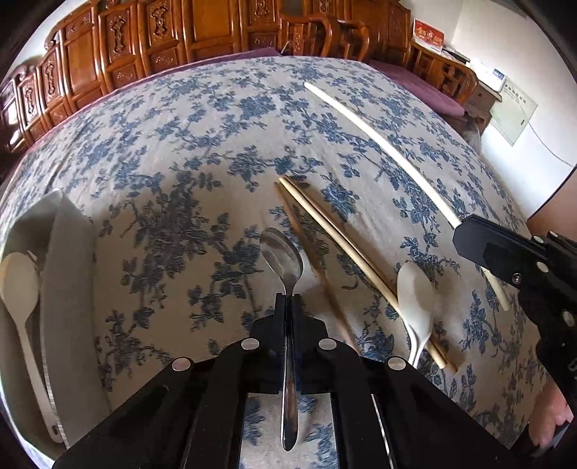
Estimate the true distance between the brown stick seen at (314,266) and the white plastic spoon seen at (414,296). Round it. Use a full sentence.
The white plastic spoon seen at (414,296) lies at a distance from the brown stick seen at (314,266) of about 7 centimetres.
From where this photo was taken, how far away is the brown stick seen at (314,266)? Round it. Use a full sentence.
The photo places the brown stick seen at (314,266) at a depth of 15 centimetres.
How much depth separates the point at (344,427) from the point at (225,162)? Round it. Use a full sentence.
In this image, the point at (225,162) is behind the point at (344,427) by roughly 15 centimetres.
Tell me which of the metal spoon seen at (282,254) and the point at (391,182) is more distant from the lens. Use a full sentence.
Comparing how far the metal spoon seen at (282,254) and the point at (391,182) are from the camera, the farther is the point at (391,182).
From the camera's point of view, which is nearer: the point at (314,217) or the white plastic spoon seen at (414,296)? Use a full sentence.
Between the point at (314,217) and the white plastic spoon seen at (414,296), the lens is nearest to the white plastic spoon seen at (414,296).
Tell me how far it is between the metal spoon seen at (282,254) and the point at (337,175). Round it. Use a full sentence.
The metal spoon seen at (282,254) and the point at (337,175) sit about 10 centimetres from each other.
